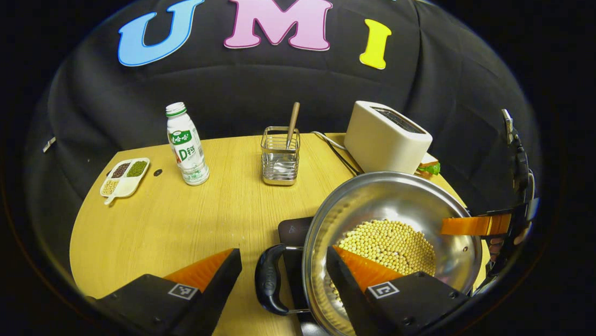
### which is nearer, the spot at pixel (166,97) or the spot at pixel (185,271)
Between the spot at pixel (166,97) and the spot at pixel (185,271), the lens is nearest to the spot at pixel (185,271).

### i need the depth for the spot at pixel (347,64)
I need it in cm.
The spot at pixel (347,64) has a depth from the camera of 54 centimeters.

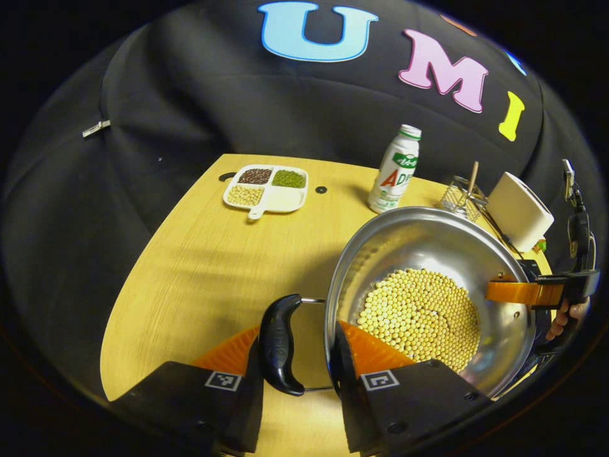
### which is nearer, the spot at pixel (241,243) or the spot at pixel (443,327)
Between the spot at pixel (241,243) and the spot at pixel (443,327), the lens is nearest to the spot at pixel (443,327).

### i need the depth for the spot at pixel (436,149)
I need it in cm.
The spot at pixel (436,149) has a depth from the camera of 58 centimeters.

